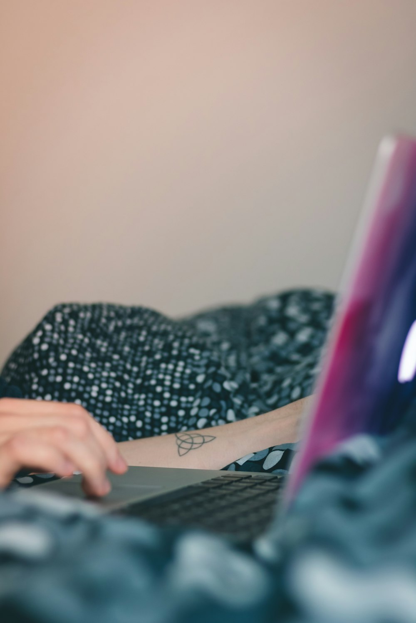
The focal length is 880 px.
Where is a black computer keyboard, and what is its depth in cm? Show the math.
Position in the image: (217, 506)
Edge pixels: (122, 512), (277, 499)
Size in the image = √((277 - 122)² + (512 - 499)²) = 156 px
Actual size ≈ 13.0 cm
Depth = focal length × actual size / size in the image = 880 × 13.0 / 156 = 73.3 cm
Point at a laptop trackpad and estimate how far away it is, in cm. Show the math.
Position in the image: (108, 499)
Edge pixels: (36, 487), (159, 491)
Size in the image = √((159 - 36)² + (491 - 487)²) = 123 px
Actual size ≈ 11.8 cm
Depth = focal length × actual size / size in the image = 880 × 11.8 / 123 = 84.4 cm
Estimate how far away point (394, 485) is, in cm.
56.9
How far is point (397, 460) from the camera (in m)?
0.584
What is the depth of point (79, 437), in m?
0.754
